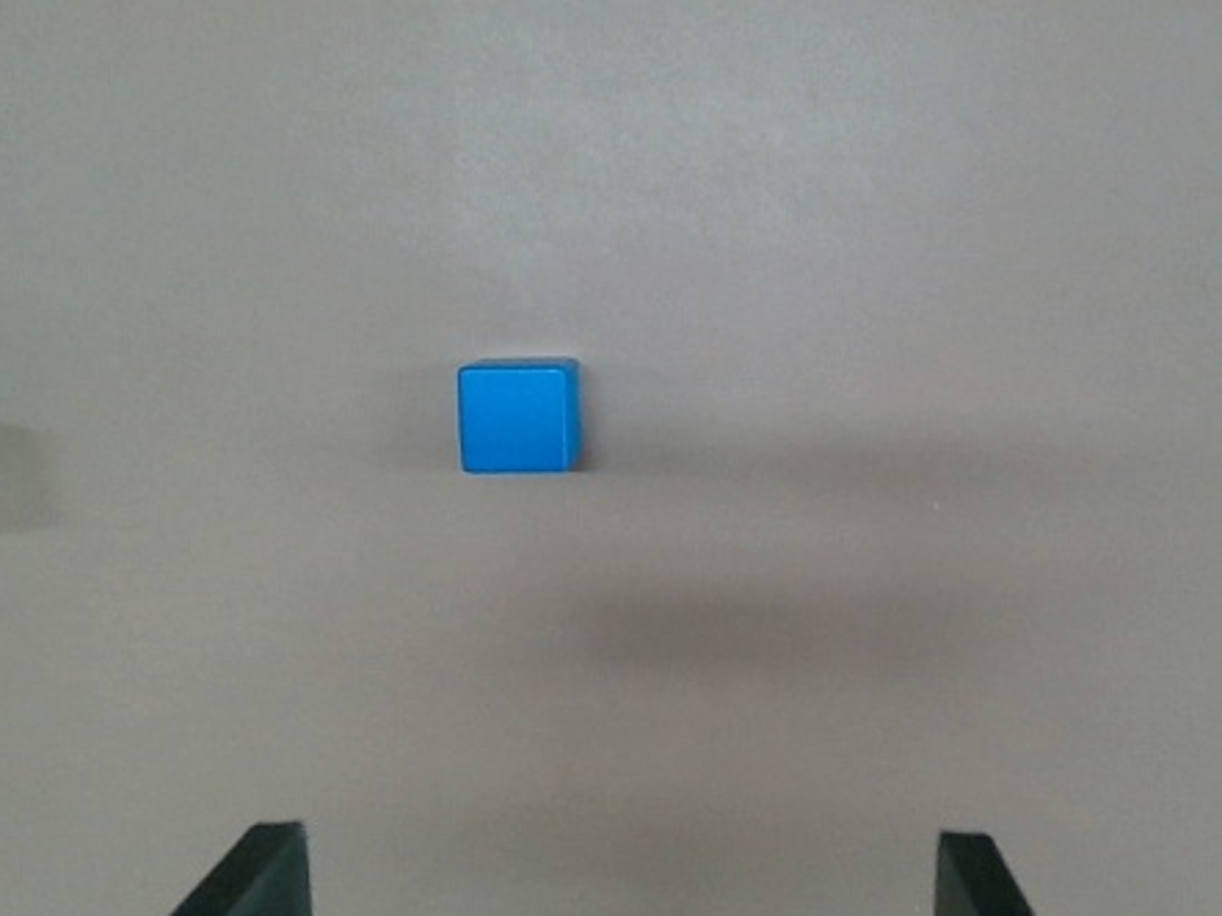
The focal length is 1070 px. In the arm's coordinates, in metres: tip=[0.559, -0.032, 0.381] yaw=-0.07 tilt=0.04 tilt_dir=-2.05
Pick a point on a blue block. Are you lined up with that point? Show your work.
Blue block: pixel (514, 404)
Going straight down, the gripper lands at: (686, 464)
Error right in the image ≈ -0.078 m
Error up in the image ≈ 0.036 m
Image right, in the arm's axes = (cos(yaw), sin(yaw)) = (cos(-0.07), sin(-0.07)) = (0.998, -0.070)
Image up, in the arm's axes = (-sin(yaw), cos(yaw)) = (0.070, 0.998)
Move = error right × image right + error up × image up = -0.078 × (0.998, -0.070) + 0.036 × (0.070, 0.998) = (-0.075, 0.041) m
Goal = tip + move = (0.559, -0.032) + (-0.075, 0.041) = (0.484, 0.009) m
Distance to move = √((-0.075)² + 0.041²) = 0.085 m
Lined up (within 0.02 m)? 0.085 ≥ 0.02, so no
